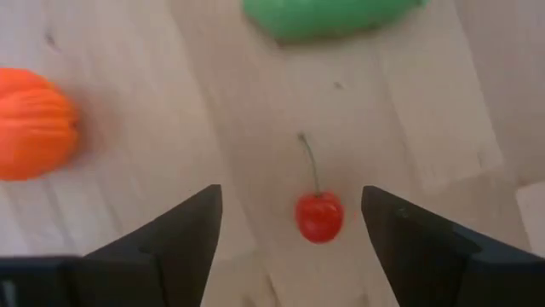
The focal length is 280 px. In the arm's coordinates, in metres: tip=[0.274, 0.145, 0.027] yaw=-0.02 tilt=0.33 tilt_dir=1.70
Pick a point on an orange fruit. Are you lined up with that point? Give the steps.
Orange fruit: pixel (35, 124)
Going straight down, the gripper lands at: (294, 183)
Error right in the picture ≈ -0.113 m
Error up in the picture ≈ 0.031 m
Picture right, in the arm's axes = (cos(yaw), sin(yaw)) = (cos(-0.02), sin(-0.02)) = (1.000, -0.020)
Picture up, in the arm's axes = (-sin(yaw), cos(yaw)) = (0.020, 1.000)
Move = error right × picture right + error up × picture up = -0.113 × (1.000, -0.020) + 0.031 × (0.020, 1.000) = (-0.112, 0.033) m
Goal = tip + move = (0.274, 0.145) + (-0.112, 0.033) = (0.162, 0.178) m
Length of the move = √((-0.112)² + 0.033²) = 0.117 m
Lined up (within 0.02 m)? 0.117 ≥ 0.02, so no
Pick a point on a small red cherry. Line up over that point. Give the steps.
Small red cherry: pixel (320, 216)
Going straight down, the gripper lands at: (294, 183)
Error right in the picture ≈ 0.012 m
Error up in the picture ≈ -0.014 m
Picture right, in the arm's axes = (cos(yaw), sin(yaw)) = (cos(-0.02), sin(-0.02)) = (1.000, -0.020)
Picture up, in the arm's axes = (-sin(yaw), cos(yaw)) = (0.020, 1.000)
Move = error right × picture right + error up × picture up = 0.012 × (1.000, -0.020) + (-0.014) × (0.020, 1.000) = (0.012, -0.014) m
Goal = tip + move = (0.274, 0.145) + (0.012, -0.014) = (0.286, 0.131) m
Length of the move = √(0.012² + (-0.014)²) = 0.018 m
Lined up before the move (within 0.02 m)? 0.018 < 0.02, so yes
